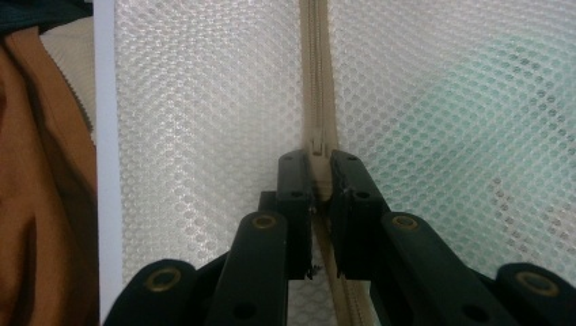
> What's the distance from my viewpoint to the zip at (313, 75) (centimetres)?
11.3 centimetres.
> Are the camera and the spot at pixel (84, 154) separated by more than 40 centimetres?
No.
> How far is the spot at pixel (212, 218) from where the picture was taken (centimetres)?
10.2 centimetres.
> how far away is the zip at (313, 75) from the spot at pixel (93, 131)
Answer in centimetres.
15.1 centimetres.
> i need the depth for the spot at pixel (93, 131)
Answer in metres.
0.184 metres.
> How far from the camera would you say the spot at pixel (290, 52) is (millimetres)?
115 millimetres.
